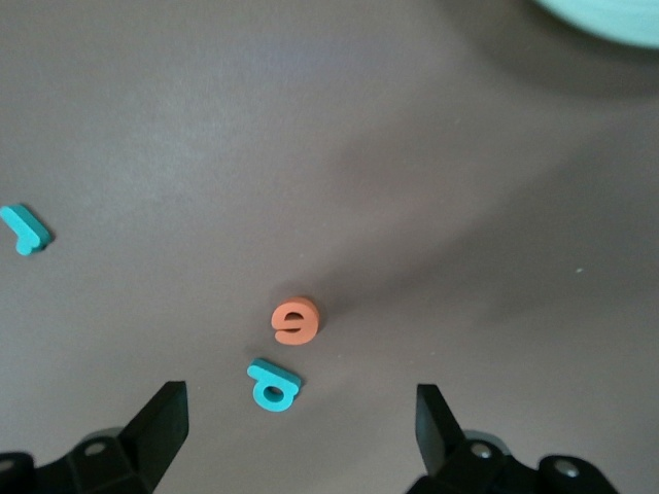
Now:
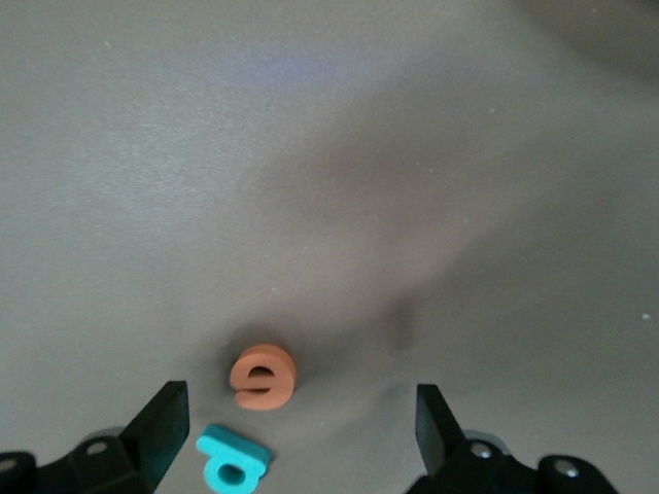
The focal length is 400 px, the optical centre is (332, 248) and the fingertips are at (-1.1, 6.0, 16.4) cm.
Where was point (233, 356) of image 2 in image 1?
[273, 305]
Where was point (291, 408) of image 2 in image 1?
[316, 343]
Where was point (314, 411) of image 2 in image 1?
[334, 346]
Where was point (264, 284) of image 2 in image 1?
[294, 252]
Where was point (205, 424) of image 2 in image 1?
[253, 358]
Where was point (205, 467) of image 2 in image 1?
[254, 388]
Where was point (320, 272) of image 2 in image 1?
[336, 242]
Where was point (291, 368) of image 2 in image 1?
[315, 314]
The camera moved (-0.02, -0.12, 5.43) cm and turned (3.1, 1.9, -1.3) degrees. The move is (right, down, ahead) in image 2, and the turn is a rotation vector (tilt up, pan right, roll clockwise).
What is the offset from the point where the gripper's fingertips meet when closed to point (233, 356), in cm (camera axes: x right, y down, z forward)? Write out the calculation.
Same point in image 1: (273, 305)
Lens distortion: small
With the camera's turn undone = (273, 305) rotated by (-3.1, -1.9, 1.3) degrees = (257, 326)
Parallax in y = 326 − 356 = -30 px
Pixels from centre = 326 − 248 = 78 px
Depth = (focal length × move down − pixels from centre × move ahead) / parallax = (400 × (-0.12) − 78 × 5.43) / (-30) = (-48 − 423.54) / (-30) = -471.54 / (-30) = 15.7 cm
Right of the camera = (x − centre x) × depth / focal length = (233 − 332) × 15.7 / 400 = -3.9 cm
Down from the camera = (y − centre y) × depth / focal length = (356 − 248) × 15.7 / 400 = 4.2 cm
Offset = (right, down, depth) − fingertips = (-3.9, 4.2, 15.7) − (-1.1, 6.0, 16.4) = (-2.8, -1.8, -0.7) cm
If I closed now, would that point be between the fingertips? no
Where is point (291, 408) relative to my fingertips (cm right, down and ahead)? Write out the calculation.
Same point in image 1: (316, 343)
Lens distortion: small
With the camera's turn undone = (316, 343) rotated by (-3.1, -1.9, 1.3) degrees = (300, 366)
Parallax in y = 366 − 408 = -42 px
Pixels from centre = 366 − 248 = 118 px
Depth = (focal length × move down − pixels from centre × move ahead) / parallax = (400 × (-0.12) − 118 × 5.43) / (-42) = (-48 − 640.74) / (-42) = -688.74 / (-42) = 16.4 cm
Right of the camera = (x − centre x) × depth / focal length = (291 − 332) × 16.4 / 400 = -1.7 cm
Down from the camera = (y − centre y) × depth / focal length = (408 − 248) × 16.4 / 400 = 6.6 cm
Offset = (right, down, depth) − fingertips = (-1.7, 6.6, 16.4) − (-1.1, 6.0, 16.4) = (-0.6, 0.6, 0.0) cm
If I closed now, would that point be between the fingertips? yes
